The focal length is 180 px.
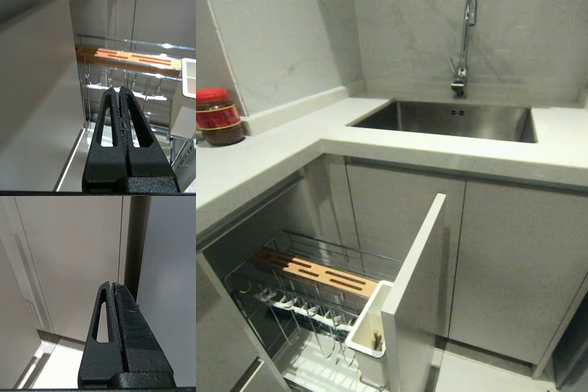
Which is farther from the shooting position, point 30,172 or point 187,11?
point 187,11

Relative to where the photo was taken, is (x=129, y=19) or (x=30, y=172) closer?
(x=30, y=172)

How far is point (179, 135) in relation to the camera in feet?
1.66

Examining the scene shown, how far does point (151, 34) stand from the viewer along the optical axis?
2.196 ft

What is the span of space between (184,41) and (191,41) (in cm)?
2.1

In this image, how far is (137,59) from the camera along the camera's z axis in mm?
520

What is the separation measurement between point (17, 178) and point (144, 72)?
1.364ft

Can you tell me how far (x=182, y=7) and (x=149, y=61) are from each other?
9.54 inches

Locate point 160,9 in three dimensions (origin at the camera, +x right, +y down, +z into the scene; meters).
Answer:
(0.213, -0.302, 0.605)

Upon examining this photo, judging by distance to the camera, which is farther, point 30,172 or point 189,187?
point 189,187

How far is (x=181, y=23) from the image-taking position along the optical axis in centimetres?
61.1

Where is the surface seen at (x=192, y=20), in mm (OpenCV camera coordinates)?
(320, -264, 597)

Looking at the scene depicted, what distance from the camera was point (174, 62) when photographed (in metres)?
0.50

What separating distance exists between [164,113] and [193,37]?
0.42 meters

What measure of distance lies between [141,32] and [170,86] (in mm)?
276

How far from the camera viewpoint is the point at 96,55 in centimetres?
54.0

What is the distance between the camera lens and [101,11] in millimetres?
589

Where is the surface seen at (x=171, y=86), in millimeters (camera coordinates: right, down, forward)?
(328, -49, 785)

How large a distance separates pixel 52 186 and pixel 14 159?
179 millimetres

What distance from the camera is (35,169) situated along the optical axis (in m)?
0.30

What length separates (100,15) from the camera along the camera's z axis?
600 mm
